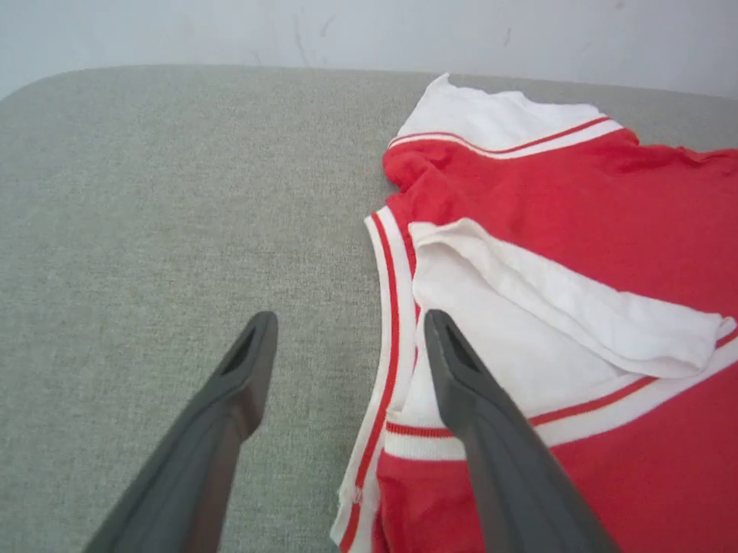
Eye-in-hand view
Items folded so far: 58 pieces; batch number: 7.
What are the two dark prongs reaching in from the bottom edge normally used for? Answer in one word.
Gripping
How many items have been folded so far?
58 pieces
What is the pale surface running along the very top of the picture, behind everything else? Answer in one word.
Wall
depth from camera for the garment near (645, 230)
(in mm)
213
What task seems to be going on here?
The gripper seems to be handling or folding red and white clothing.
